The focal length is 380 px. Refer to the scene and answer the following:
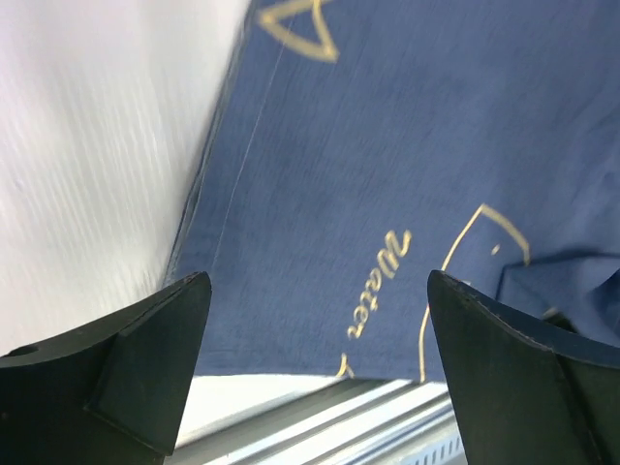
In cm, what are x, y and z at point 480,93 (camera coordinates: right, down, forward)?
(12.0, -10.1, 27.2)

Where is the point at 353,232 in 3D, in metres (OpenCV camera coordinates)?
(0.025, -0.001, 0.252)

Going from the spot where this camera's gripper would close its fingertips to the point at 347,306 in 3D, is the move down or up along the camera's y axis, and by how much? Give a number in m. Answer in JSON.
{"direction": "down", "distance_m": 0.032}

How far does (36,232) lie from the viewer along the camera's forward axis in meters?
0.17

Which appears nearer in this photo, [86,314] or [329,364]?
[86,314]

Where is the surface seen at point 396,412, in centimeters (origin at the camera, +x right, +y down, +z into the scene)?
(7.0, 15.3, 32.2)

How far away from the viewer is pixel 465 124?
27.3cm

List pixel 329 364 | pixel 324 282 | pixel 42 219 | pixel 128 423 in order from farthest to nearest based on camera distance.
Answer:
pixel 329 364
pixel 324 282
pixel 42 219
pixel 128 423

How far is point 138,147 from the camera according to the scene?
0.593 ft

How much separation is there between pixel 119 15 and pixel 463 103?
0.22 meters

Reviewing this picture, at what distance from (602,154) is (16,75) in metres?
0.45

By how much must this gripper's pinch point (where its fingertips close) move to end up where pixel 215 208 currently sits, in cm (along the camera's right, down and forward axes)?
(-5.5, -3.2, 5.6)

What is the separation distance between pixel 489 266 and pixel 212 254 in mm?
241

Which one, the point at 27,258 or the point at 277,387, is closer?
the point at 27,258

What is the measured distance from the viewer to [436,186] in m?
0.28

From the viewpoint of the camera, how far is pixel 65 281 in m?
0.18

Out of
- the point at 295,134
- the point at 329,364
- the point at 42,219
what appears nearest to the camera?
the point at 42,219

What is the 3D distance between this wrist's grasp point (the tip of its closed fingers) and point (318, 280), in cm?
10.0

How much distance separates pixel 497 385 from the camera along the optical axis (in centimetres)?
9.1

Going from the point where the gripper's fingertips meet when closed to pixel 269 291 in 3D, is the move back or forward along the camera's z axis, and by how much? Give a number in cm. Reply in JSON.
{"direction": "forward", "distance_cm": 8.5}

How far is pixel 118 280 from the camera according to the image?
191mm

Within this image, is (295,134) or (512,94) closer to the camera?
(295,134)

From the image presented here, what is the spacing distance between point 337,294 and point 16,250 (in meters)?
0.18

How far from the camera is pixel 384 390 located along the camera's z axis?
1.007 ft

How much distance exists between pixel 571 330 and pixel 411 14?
377 millimetres

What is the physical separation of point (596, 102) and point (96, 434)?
42.6cm

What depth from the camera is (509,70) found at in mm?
279
